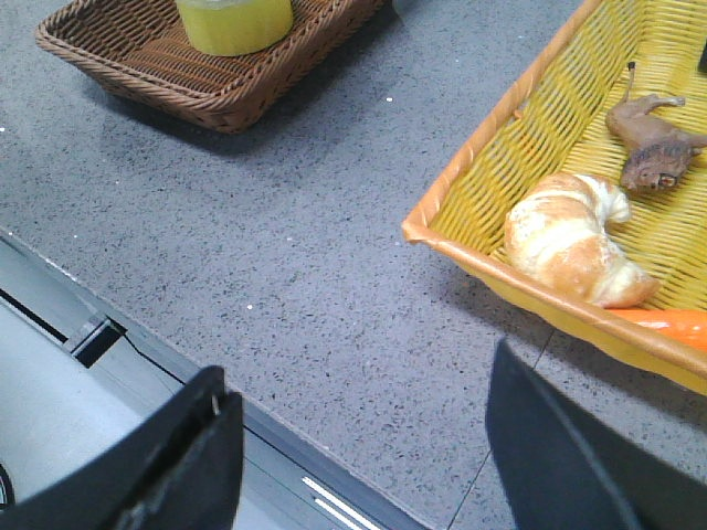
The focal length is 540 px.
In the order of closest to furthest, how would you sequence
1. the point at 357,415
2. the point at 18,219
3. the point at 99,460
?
the point at 99,460
the point at 357,415
the point at 18,219

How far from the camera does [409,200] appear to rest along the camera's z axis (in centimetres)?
41.9

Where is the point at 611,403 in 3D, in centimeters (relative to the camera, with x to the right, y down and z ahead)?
(14.7, 8.5, 30.8)

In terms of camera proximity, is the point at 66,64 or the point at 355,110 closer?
the point at 355,110

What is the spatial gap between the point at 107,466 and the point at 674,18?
1.857 ft

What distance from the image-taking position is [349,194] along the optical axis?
428mm

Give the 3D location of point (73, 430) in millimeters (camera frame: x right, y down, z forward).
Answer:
(-628, 404, 1247)

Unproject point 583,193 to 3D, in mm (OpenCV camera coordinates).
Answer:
(142, -36, 333)

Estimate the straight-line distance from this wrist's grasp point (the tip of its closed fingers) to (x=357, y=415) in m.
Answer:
0.210

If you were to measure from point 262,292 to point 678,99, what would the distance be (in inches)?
13.39

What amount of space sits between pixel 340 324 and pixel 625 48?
1.144 feet

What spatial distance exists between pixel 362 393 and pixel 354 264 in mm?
97

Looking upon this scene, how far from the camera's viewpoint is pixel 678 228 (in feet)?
1.213

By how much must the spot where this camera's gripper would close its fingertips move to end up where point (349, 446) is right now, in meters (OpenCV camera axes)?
(-0.003, 0.077, 0.190)

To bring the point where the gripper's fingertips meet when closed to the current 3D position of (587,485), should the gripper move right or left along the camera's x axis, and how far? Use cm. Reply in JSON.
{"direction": "right", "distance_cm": 2.8}

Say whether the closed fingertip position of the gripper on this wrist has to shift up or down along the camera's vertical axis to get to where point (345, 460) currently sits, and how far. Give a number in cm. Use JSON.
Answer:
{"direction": "down", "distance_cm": 8.4}

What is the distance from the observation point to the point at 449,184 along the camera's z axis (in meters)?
0.329

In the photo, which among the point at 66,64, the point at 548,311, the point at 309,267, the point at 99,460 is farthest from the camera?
the point at 66,64

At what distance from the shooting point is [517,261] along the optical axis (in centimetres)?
32.1

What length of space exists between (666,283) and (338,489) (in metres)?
0.239

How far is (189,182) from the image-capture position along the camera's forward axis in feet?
1.484

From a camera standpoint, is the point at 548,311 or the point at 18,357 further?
the point at 18,357

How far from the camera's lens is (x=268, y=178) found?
1.468ft

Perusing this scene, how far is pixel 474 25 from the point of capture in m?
0.562

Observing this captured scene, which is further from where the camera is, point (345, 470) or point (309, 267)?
point (309, 267)

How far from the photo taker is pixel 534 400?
0.300 feet

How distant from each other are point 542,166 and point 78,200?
0.368 m
